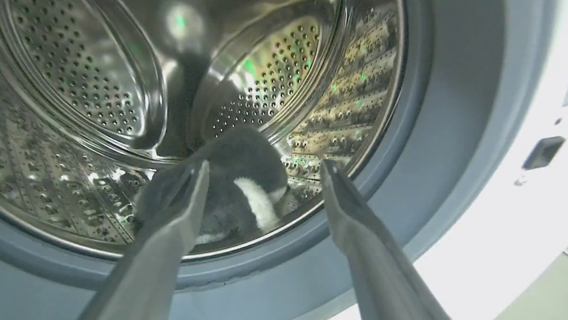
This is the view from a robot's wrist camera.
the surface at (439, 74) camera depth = 182 mm
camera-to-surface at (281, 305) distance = 227 mm
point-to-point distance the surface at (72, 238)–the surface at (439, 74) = 282 mm
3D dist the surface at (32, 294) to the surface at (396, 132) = 265 mm
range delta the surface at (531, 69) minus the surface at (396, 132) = -94 mm
